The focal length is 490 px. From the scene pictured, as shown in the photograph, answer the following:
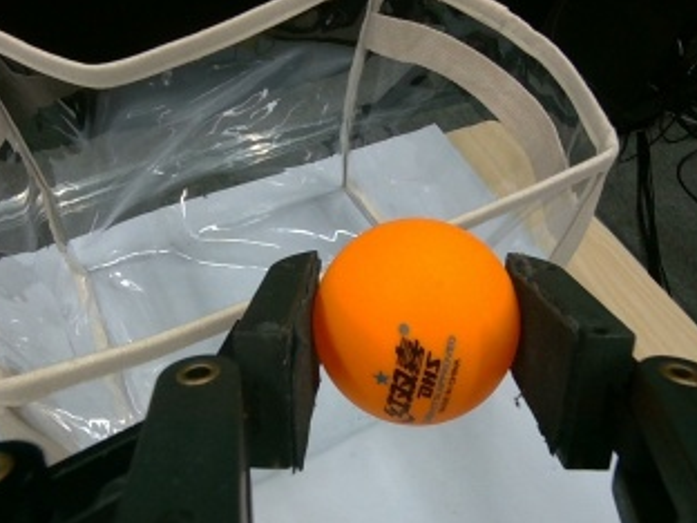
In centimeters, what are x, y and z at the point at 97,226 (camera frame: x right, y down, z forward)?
(-19.5, -2.7, 38.8)

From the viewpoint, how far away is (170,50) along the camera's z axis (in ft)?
0.709

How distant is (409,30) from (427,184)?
0.185 meters

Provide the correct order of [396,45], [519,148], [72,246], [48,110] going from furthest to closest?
[519,148]
[72,246]
[396,45]
[48,110]

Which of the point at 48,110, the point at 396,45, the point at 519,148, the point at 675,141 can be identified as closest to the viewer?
the point at 48,110

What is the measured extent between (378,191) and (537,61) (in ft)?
0.704

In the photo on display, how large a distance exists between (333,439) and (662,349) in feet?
0.959

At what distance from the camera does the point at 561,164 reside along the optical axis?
0.247 m

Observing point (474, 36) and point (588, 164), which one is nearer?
point (588, 164)

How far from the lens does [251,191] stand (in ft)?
1.417

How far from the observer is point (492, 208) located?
0.559ft

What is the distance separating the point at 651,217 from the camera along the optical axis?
130.4 centimetres

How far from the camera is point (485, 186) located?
1.528 ft

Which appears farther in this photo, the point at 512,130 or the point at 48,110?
the point at 512,130

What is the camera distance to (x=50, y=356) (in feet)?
1.135

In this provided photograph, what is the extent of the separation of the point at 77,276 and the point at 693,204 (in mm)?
1552

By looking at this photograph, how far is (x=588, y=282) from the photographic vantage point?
43.5 centimetres

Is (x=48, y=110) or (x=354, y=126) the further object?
(x=354, y=126)

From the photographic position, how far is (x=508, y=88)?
281mm

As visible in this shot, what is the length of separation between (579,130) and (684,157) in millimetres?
1561

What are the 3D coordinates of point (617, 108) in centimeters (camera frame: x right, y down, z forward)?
(82.4, -46.8, 143.9)

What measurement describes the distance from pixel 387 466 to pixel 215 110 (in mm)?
252

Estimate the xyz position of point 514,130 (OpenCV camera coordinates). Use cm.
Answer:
(10.0, -7.8, 28.6)
